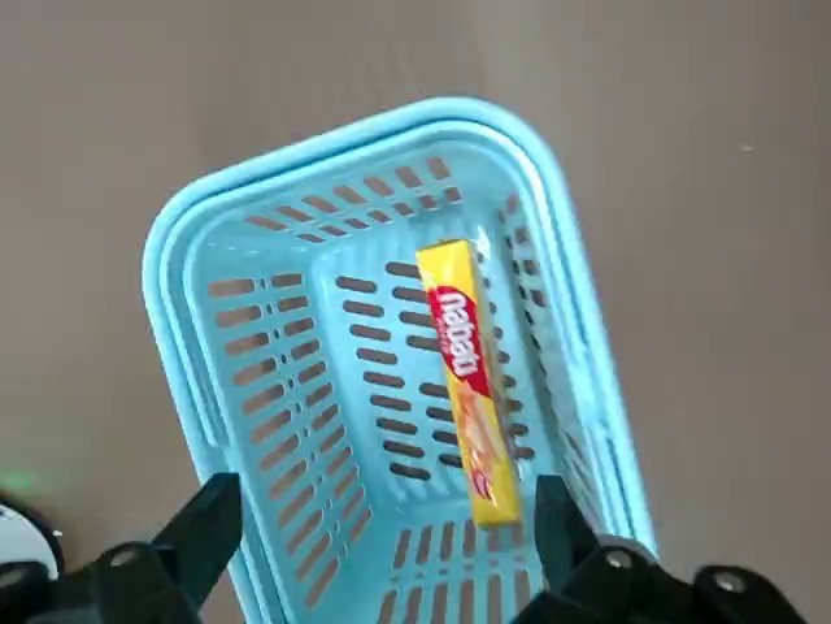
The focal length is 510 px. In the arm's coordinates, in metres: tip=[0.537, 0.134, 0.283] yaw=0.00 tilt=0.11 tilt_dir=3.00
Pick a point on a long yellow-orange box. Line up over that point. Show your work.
Long yellow-orange box: at (471, 377)
Where the gripper would land: (441, 363)
Offset right in the picture ≈ 0.020 m
Offset up in the picture ≈ -0.009 m
Picture right, in the arm's axes = (cos(yaw), sin(yaw)) = (cos(0.00), sin(0.00)) = (1.000, 0.000)
Picture up, in the arm's axes = (-sin(yaw), cos(yaw)) = (0.000, 1.000)
Move = offset right · picture right + offset up · picture up = 0.020 · (1.000, 0.000) + (-0.009) · (0.000, 1.000) = (0.020, -0.009) m
Goal = tip + move = (0.537, 0.134) + (0.020, -0.009) = (0.557, 0.125) m
Length of the move = √(0.020² + (-0.009)²) = 0.022 m
Lined up before moving (within 0.02 m)? 0.022 ≥ 0.02, so no
